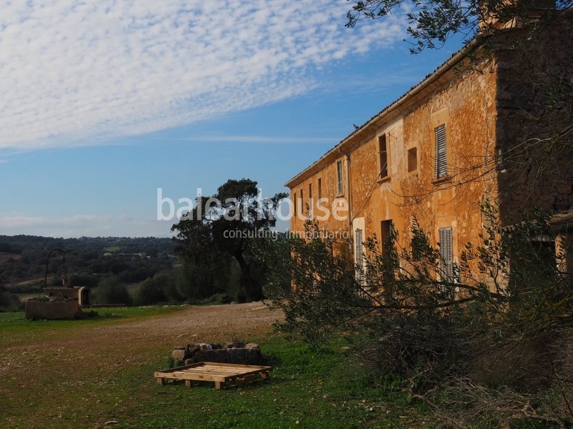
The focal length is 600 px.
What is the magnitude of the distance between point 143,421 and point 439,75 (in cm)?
849

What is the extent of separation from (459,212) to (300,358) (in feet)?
13.4

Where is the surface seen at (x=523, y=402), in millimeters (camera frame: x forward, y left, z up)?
(6175, -2376, -1892)

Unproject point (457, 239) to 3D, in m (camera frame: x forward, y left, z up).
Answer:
(11.67, -3.26, -0.47)

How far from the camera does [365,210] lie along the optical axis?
1785 cm

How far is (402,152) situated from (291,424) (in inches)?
358

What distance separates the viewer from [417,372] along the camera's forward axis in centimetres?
806

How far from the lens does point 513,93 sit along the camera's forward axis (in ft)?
33.6

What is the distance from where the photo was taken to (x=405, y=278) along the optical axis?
6.05m

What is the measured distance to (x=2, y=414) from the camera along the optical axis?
26.6ft

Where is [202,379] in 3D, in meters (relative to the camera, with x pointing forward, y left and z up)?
(9.38, 1.33, -2.59)

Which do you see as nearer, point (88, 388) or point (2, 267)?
point (88, 388)

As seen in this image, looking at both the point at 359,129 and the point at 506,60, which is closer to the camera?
the point at 506,60

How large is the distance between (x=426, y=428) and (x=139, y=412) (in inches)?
146

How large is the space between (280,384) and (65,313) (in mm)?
14759

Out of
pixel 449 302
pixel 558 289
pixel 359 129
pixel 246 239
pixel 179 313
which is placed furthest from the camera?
pixel 246 239

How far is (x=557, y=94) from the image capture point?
542cm

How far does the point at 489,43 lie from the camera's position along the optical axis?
6.24m

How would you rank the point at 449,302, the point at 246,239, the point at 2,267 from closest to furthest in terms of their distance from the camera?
the point at 449,302
the point at 246,239
the point at 2,267

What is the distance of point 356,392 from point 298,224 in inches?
797

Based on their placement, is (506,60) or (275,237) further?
(506,60)

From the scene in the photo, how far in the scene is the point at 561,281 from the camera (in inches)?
189

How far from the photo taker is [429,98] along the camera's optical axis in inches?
515
